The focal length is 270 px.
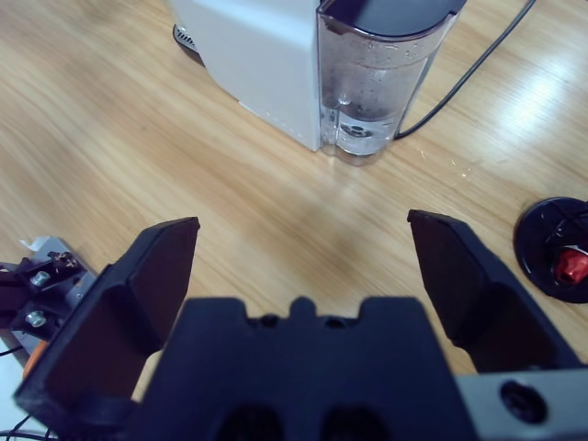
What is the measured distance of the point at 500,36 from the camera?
345 mm

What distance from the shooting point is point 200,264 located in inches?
12.14

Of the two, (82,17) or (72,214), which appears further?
(82,17)

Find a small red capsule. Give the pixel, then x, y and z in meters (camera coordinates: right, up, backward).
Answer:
(570, 265), at (0.244, -0.029, -0.242)

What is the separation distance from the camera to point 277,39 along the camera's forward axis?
0.206 m

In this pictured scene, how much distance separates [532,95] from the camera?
0.323 meters

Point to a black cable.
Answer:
[470,71]

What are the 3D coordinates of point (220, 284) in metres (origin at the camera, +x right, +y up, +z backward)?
(-0.090, -0.056, -0.301)

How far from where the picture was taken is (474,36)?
34.9 cm

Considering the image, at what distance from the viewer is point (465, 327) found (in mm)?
86

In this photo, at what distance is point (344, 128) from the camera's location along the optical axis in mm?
264

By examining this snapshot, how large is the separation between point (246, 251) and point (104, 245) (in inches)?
6.81

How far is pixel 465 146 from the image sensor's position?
31.6cm

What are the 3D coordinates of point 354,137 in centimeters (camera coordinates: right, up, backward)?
(5.2, 9.5, -27.0)

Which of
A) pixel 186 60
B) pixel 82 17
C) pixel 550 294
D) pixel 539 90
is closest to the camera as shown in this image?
pixel 550 294

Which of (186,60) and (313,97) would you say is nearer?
(313,97)

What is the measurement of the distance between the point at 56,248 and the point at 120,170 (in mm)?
118

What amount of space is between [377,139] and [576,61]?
0.312 metres

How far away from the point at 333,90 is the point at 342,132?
0.054m
